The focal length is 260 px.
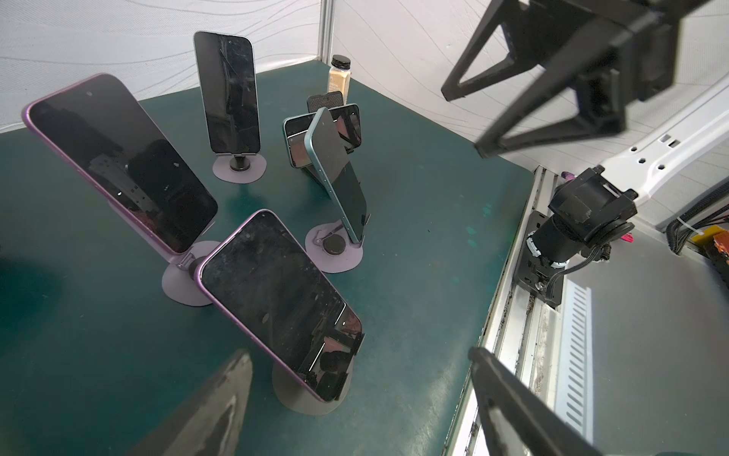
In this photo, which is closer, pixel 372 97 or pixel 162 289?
pixel 162 289

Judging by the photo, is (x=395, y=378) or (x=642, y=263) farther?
(x=642, y=263)

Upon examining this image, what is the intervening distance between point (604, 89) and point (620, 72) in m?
0.01

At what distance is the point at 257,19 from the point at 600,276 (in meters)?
0.89

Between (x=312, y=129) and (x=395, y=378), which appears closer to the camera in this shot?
(x=312, y=129)

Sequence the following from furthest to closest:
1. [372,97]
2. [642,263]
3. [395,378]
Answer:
[372,97] → [642,263] → [395,378]

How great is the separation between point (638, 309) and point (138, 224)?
0.69m

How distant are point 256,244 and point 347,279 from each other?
182mm

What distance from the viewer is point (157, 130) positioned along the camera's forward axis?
0.783 feet

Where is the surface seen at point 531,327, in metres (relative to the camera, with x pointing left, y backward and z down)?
(-0.242, -0.359, 0.143)

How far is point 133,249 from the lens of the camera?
316 millimetres

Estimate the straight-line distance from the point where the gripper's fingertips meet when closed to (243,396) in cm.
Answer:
4.0

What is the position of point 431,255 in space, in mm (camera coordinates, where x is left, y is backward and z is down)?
(-113, -403, 54)

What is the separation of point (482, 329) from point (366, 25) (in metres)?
0.79

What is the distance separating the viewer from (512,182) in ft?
1.92

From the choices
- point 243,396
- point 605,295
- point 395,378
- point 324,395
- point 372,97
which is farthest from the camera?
point 372,97

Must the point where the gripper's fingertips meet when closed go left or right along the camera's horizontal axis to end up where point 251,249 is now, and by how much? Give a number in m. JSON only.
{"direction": "left", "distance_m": 0.076}

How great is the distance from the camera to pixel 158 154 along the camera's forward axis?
238 millimetres

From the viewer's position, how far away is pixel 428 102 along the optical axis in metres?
0.74

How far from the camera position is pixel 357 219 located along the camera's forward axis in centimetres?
32.6

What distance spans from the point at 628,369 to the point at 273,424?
45.5 cm

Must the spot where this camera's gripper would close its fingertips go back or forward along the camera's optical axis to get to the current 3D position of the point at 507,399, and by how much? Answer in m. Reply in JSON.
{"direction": "back", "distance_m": 0.020}

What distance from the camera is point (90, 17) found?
41.0cm

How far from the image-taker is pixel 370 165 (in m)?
0.52

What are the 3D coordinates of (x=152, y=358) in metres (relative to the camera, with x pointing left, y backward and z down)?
(0.205, -0.251, 0.129)

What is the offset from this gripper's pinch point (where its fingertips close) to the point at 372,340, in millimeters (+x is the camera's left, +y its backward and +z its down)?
(-16, -210, 84)

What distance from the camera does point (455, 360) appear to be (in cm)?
30.8
